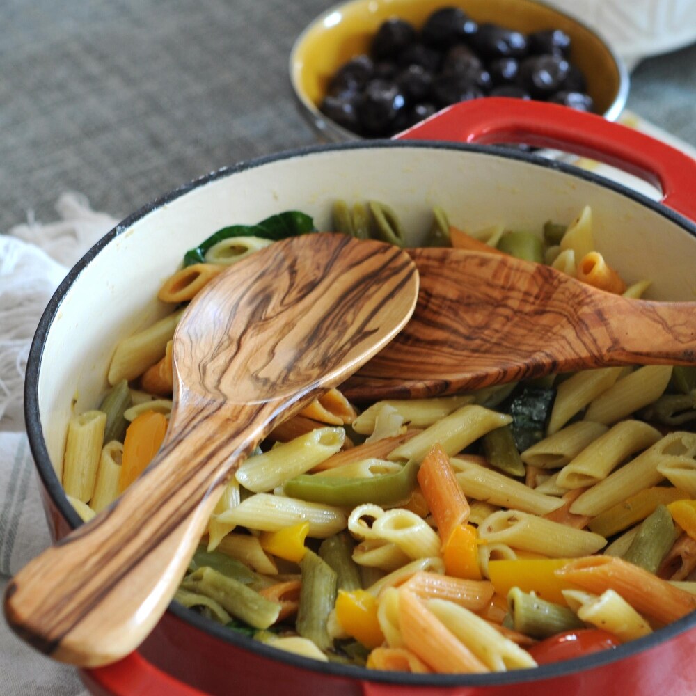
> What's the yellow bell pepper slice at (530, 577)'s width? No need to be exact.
10 mm.
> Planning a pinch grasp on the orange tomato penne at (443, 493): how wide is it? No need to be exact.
11 mm.
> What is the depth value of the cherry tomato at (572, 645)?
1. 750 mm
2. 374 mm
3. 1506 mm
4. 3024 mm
2. 374 mm
